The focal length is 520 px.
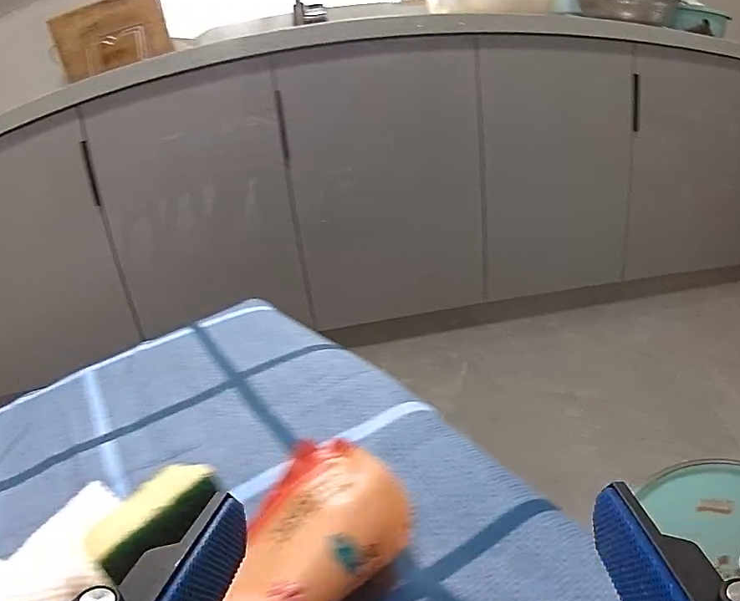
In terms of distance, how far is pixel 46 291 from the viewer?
3.539 feet

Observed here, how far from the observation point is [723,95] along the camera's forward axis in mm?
1080

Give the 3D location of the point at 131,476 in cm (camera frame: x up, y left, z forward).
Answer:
(-10.3, 14.8, 27.8)

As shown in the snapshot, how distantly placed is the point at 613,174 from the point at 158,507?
1253mm

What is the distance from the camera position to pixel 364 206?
3.678 feet

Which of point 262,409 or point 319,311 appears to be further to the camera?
point 319,311

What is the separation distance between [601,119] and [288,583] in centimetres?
121.8

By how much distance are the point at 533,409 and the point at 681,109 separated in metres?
0.87

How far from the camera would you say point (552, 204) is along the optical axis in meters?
1.17

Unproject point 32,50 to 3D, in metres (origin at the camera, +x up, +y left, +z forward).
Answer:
(0.841, 1.106, 1.270)

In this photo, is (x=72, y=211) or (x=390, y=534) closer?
(x=390, y=534)

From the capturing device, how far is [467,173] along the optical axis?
43.98 inches

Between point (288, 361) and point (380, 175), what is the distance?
792mm

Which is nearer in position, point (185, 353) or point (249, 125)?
point (185, 353)

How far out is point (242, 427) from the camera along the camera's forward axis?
0.31 m

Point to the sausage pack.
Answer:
[296, 588]

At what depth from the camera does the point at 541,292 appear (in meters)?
1.28

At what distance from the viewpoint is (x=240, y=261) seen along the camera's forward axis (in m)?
1.13
